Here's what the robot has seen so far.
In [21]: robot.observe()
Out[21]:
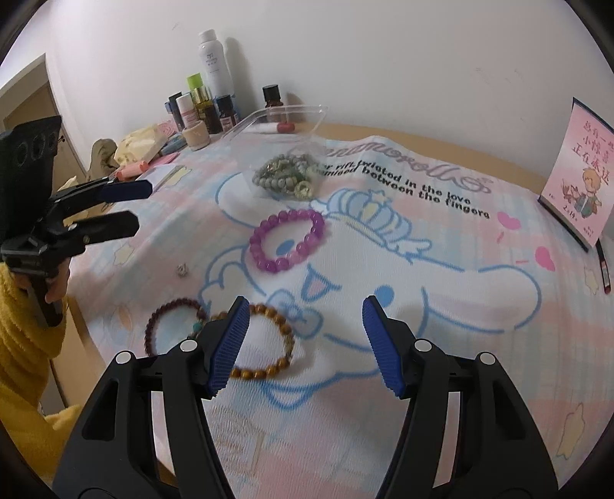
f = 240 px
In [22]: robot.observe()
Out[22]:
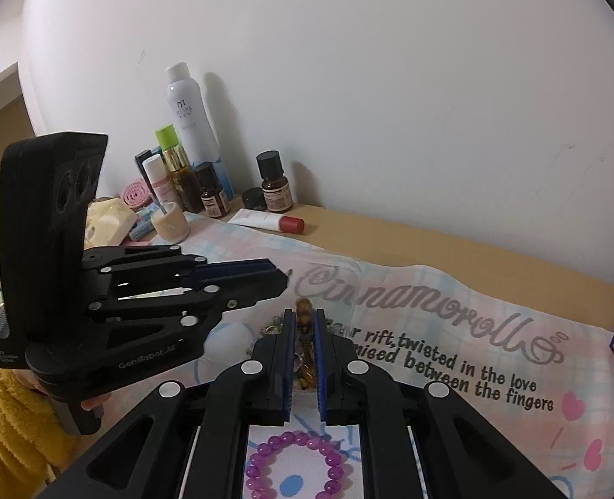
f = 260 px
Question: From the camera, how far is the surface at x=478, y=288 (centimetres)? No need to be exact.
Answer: Approx. 22 centimeters.

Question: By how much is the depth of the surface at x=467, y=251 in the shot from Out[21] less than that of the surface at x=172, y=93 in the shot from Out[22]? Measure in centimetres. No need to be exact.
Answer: 12 centimeters.

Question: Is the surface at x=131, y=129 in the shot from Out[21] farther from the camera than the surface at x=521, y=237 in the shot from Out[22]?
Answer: Yes.

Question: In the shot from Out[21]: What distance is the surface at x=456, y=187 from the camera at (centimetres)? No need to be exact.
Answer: Approx. 23 centimeters.

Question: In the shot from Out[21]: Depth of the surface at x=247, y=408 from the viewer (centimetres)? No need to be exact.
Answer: Approx. 11 centimeters.

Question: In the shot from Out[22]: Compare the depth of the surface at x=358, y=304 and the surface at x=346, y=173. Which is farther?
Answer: The surface at x=346, y=173.

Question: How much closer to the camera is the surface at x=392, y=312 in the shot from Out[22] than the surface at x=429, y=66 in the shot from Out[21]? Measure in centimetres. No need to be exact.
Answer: 4 centimeters.

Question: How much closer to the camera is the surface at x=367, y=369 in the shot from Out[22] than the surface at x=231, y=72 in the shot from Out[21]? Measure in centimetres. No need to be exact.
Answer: 33 centimeters.

